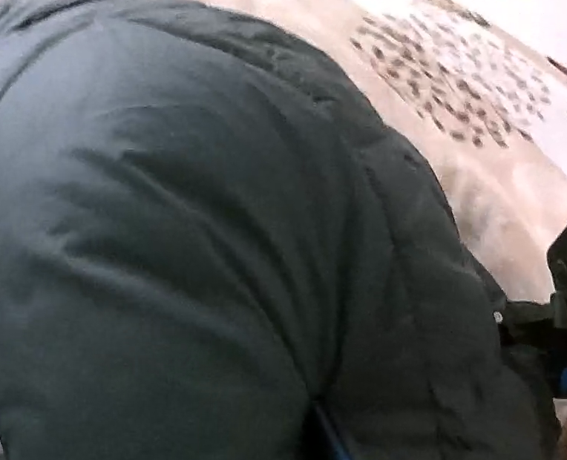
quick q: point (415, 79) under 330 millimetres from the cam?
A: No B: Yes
A
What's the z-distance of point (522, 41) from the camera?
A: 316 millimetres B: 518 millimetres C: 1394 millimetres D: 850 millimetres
D
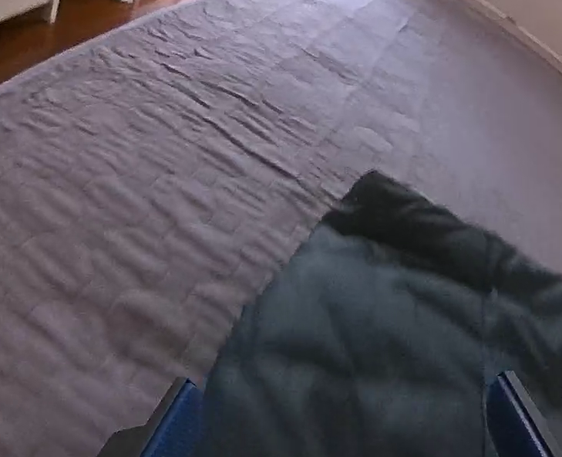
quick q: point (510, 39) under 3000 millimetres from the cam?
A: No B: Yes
B
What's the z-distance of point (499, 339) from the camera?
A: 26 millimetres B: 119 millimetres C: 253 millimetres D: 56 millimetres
C
